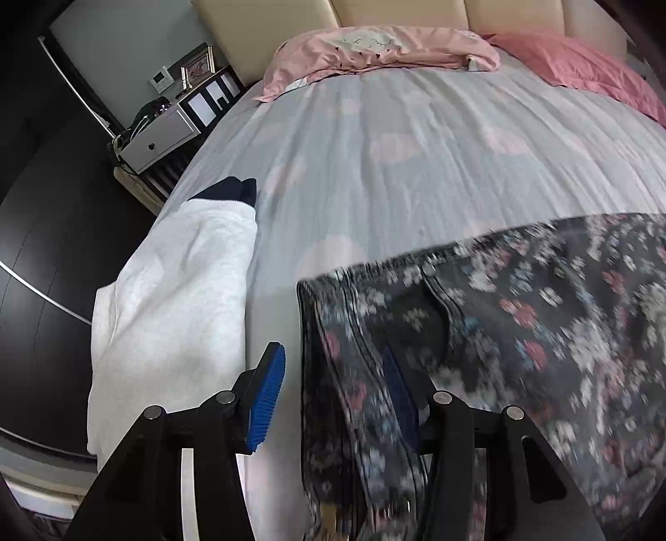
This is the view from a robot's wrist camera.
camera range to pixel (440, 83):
13.3 in
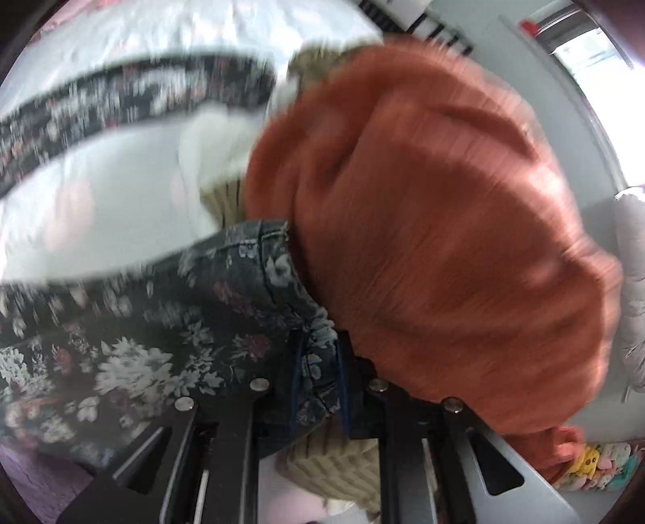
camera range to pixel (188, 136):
8.7 in
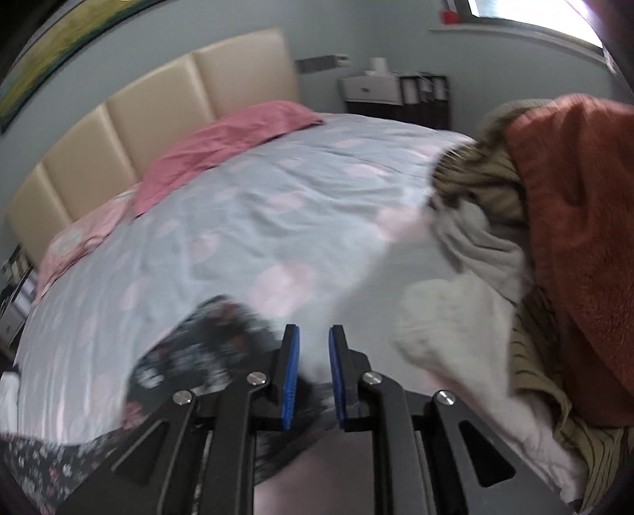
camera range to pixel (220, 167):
25.8 in
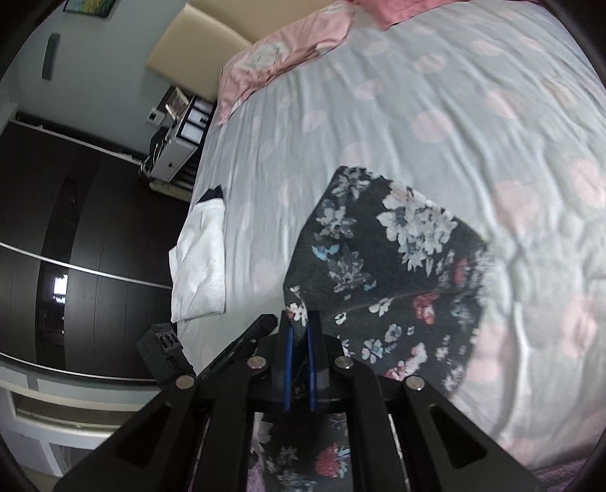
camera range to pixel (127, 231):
51.4 in
